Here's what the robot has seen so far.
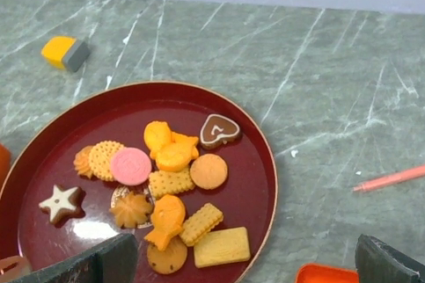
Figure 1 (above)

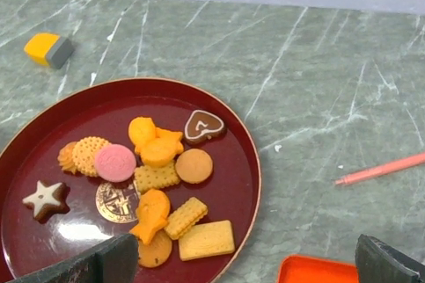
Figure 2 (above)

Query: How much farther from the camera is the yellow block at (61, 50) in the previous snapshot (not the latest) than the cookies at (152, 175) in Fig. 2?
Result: 8.8 centimeters
